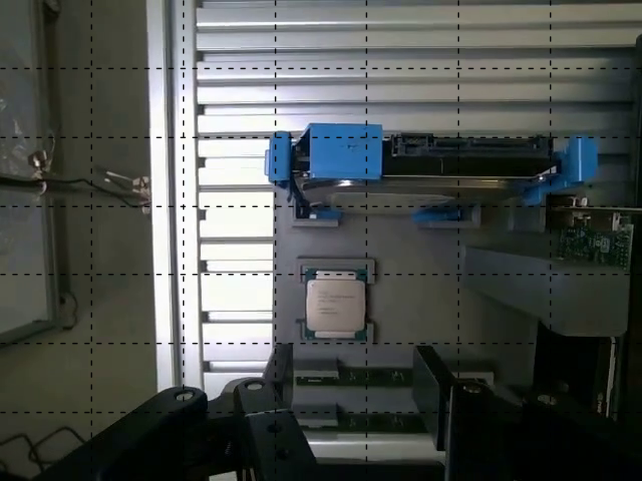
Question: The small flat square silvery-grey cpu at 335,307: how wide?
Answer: 4.3 cm

